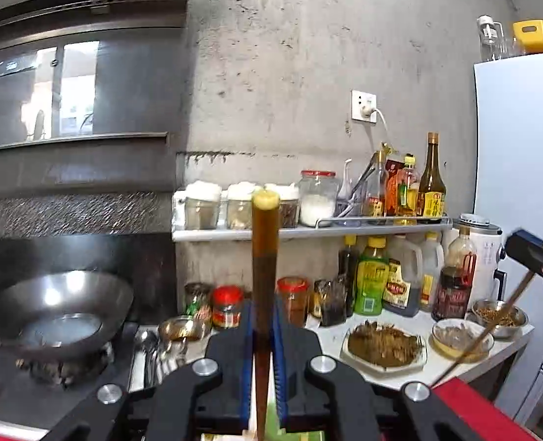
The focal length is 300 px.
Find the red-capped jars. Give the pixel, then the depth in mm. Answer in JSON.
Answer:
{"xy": [227, 308], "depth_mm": 729}

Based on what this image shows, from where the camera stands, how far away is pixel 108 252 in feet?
2.249

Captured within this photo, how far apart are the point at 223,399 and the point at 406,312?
0.920 meters

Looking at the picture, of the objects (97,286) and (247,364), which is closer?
(247,364)

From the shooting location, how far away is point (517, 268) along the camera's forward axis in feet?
2.623

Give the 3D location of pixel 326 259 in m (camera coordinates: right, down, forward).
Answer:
(0.160, 0.114, 0.870)

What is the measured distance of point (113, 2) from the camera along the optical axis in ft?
1.528

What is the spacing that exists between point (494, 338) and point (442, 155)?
638mm

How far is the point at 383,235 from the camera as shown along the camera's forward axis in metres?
0.853

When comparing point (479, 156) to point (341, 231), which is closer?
point (341, 231)

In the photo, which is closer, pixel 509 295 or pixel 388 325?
pixel 388 325

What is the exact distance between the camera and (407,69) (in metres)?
0.845

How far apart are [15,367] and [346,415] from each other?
0.740m

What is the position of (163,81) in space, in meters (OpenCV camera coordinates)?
(-0.242, -0.317, 0.605)

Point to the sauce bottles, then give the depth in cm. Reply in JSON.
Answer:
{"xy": [373, 282], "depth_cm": 85.0}

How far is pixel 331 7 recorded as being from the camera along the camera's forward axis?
736 mm

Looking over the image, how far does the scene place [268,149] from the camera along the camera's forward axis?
0.766m

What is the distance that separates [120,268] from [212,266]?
24.4cm

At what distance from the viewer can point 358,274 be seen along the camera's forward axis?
0.861 m
